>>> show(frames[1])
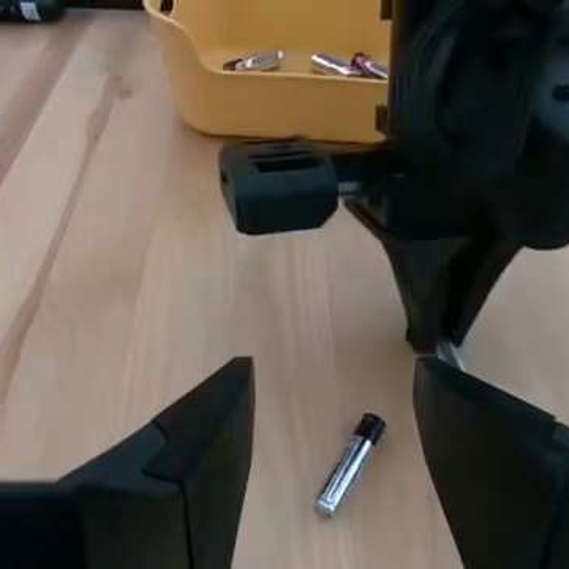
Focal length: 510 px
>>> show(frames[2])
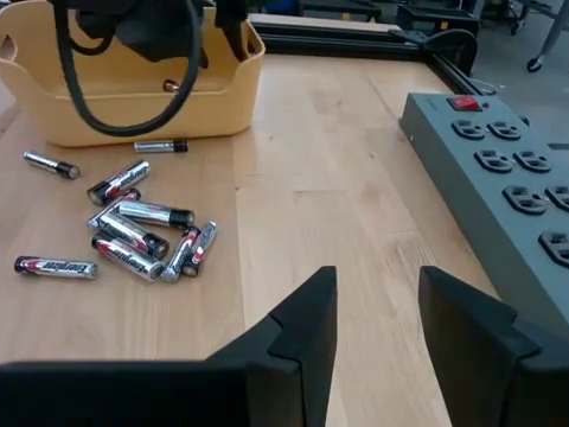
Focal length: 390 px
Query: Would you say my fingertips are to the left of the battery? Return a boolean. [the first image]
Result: true
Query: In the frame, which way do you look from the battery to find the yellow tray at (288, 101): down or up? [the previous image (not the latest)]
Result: up
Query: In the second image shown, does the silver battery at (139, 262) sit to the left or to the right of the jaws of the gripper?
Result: left
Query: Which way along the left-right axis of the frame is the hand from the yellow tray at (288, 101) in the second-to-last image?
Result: right
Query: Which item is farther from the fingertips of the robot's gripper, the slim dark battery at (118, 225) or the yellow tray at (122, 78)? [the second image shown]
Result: the yellow tray
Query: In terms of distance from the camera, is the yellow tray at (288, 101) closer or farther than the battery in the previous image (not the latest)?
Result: farther
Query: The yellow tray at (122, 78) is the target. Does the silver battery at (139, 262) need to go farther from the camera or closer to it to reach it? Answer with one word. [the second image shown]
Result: farther
